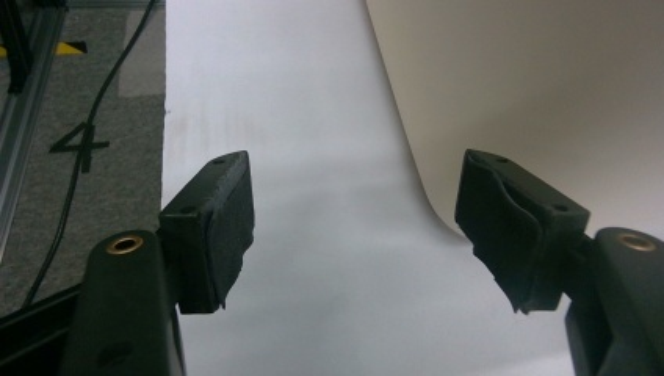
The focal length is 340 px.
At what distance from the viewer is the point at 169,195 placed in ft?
0.524

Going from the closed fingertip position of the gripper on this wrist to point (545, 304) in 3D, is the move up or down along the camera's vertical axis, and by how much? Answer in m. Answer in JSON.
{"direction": "down", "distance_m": 0.032}

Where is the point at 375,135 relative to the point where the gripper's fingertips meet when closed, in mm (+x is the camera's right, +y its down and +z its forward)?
(19, -25, 83)

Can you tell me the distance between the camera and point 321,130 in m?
0.187

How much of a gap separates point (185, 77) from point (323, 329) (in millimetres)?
154

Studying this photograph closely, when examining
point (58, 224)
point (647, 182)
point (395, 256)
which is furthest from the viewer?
point (58, 224)

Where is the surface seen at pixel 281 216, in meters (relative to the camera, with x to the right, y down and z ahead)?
(-0.024, 0.014, 0.163)

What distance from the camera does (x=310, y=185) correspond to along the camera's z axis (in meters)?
0.172

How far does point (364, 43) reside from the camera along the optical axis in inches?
8.70

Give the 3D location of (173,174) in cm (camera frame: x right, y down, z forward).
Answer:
(-7.7, -0.7, 16.5)

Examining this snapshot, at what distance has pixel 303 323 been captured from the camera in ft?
0.469

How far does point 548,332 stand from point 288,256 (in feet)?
0.407

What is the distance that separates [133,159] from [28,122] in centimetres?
29.2

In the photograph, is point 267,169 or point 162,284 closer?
point 162,284

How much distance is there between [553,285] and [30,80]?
49.71 inches

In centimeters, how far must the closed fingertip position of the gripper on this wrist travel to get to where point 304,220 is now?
6.2

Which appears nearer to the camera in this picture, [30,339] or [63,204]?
[30,339]

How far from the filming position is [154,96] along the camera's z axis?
0.954 meters

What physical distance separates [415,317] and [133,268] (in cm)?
12.1

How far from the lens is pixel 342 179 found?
0.576 feet

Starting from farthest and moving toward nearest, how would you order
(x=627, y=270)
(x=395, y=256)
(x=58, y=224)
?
(x=58, y=224) → (x=395, y=256) → (x=627, y=270)

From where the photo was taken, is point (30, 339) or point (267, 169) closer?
point (30, 339)

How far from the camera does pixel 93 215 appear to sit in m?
0.792

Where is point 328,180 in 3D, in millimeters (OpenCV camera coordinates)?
(-2, -4, 174)

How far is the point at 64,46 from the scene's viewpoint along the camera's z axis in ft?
3.267

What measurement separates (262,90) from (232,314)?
121 mm

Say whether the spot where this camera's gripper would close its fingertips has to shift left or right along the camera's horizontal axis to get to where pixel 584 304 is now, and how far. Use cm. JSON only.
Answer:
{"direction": "right", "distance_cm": 4.7}
